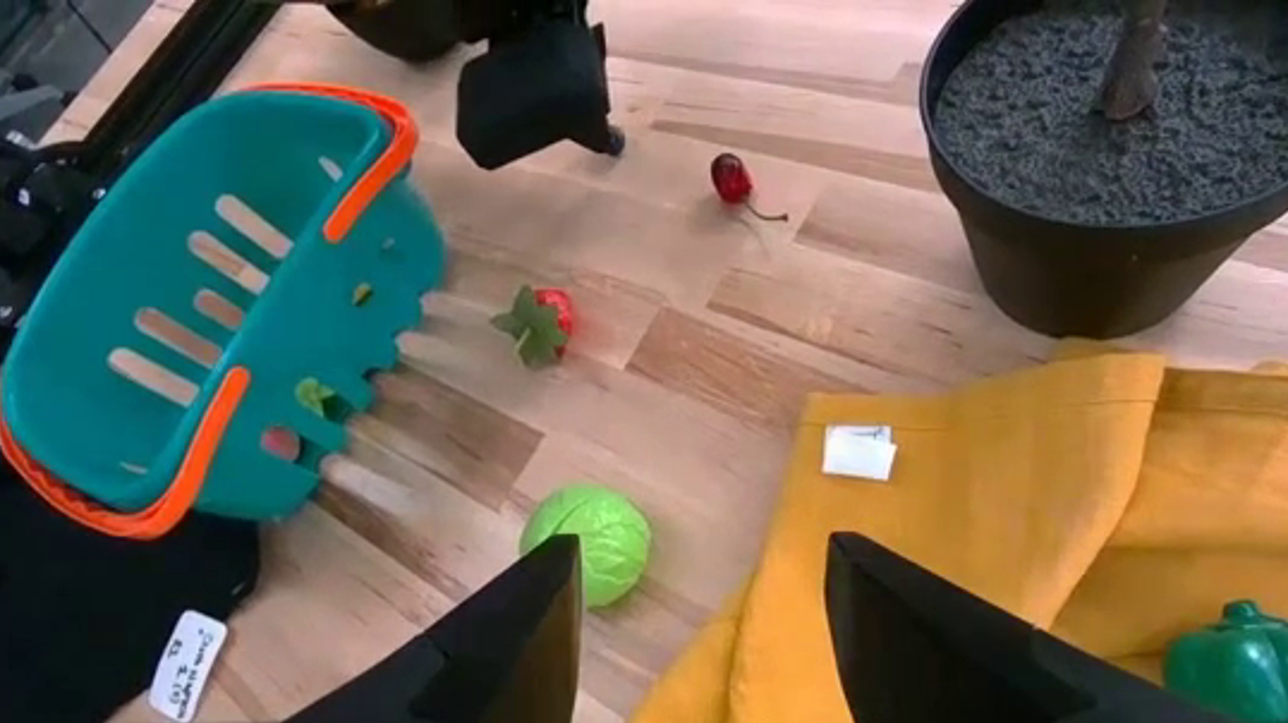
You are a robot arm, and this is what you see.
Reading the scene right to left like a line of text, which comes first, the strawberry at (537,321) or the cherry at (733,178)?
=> The cherry.
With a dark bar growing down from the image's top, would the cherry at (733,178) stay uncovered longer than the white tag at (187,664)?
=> No.
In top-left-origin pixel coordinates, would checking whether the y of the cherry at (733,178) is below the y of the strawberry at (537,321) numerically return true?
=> Yes.
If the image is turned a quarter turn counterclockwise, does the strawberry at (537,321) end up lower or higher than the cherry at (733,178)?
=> Lower.
